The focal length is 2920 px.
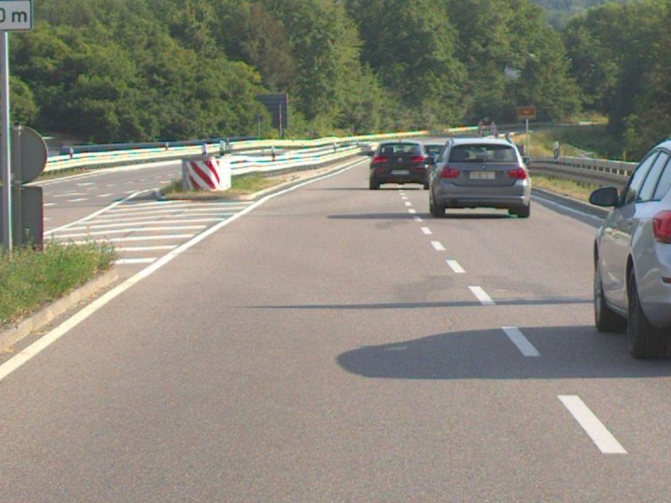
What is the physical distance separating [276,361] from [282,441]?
15.9 feet

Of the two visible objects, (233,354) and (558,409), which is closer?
(558,409)

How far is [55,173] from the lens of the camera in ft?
98.4

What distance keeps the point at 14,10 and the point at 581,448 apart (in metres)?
15.7

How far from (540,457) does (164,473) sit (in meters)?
1.92

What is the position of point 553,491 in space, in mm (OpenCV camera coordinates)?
(929, 1014, 12434)

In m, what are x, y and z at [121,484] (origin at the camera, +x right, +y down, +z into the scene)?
(-0.92, 1.00, 12.65)

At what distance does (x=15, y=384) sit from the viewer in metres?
17.5

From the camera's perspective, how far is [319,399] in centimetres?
1660

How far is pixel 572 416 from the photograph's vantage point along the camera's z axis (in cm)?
1584

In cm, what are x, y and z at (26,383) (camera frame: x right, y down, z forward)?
(-186, 79, 1770)

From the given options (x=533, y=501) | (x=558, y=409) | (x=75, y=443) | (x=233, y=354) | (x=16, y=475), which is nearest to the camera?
(x=533, y=501)

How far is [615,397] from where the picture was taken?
16898mm

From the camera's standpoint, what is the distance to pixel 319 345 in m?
20.8

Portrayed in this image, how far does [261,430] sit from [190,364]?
14.0 ft

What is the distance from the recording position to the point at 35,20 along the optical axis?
2889 cm

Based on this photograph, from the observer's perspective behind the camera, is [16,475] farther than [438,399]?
No

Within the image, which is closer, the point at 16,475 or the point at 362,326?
the point at 16,475

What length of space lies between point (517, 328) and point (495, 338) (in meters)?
1.06

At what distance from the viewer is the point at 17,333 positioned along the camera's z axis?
20.0m

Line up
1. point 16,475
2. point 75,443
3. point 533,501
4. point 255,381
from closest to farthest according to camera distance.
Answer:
point 533,501, point 16,475, point 75,443, point 255,381

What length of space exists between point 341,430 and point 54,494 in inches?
117

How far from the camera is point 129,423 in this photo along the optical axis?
1526cm
